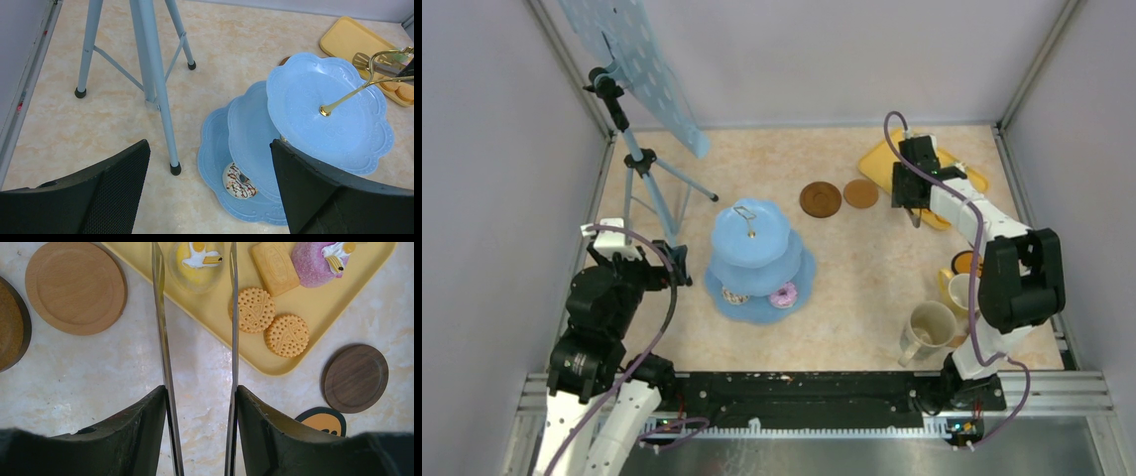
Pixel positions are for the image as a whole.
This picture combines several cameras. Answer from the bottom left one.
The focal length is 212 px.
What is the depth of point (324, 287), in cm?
23.7
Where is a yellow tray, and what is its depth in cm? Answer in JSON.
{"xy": [312, 300], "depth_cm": 23.8}
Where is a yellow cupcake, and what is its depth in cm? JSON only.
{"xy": [198, 258], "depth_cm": 18.5}
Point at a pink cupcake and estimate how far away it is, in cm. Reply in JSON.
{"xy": [319, 262], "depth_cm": 20.3}
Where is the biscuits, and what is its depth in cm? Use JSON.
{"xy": [254, 310], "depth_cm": 22.3}
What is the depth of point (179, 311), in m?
0.225
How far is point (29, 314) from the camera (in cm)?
20.6
